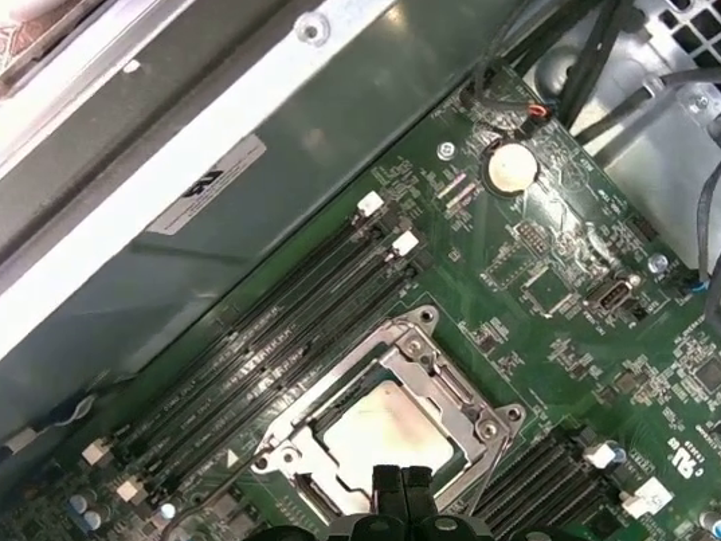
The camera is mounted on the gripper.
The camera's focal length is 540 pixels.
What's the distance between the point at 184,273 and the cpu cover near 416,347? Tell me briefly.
Approximately 10.1 cm.
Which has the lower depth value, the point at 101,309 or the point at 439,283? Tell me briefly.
The point at 101,309, by the look of it.
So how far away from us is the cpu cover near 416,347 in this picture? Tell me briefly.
Somewhere near 21.8 cm.
